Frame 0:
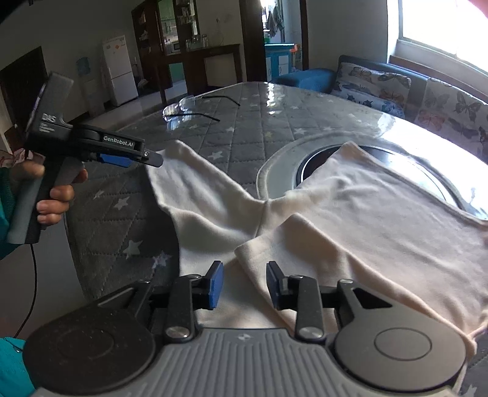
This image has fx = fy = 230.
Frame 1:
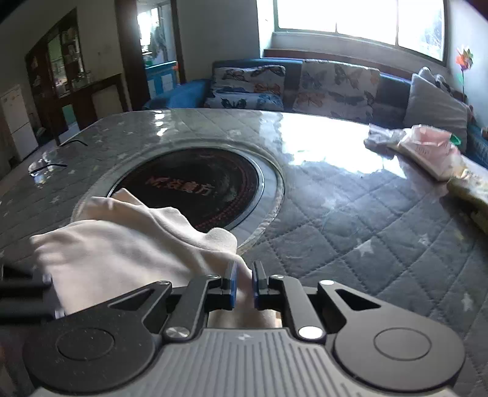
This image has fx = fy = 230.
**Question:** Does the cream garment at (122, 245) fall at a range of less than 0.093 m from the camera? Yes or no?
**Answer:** no

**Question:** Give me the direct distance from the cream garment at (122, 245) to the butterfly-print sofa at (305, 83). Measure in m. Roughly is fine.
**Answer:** Around 1.7 m, point to point.

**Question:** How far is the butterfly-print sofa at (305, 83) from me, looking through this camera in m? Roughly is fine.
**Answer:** Close to 1.5 m.

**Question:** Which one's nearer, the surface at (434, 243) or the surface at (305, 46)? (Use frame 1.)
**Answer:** The surface at (434, 243), I think.

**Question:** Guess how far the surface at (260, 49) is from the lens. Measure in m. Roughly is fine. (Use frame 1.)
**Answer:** 1.6 m.

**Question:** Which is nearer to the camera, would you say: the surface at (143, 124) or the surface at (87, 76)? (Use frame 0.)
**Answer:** The surface at (143, 124) is closer.

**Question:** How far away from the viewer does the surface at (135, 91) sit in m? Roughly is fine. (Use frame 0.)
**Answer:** The depth is 3.7 m.

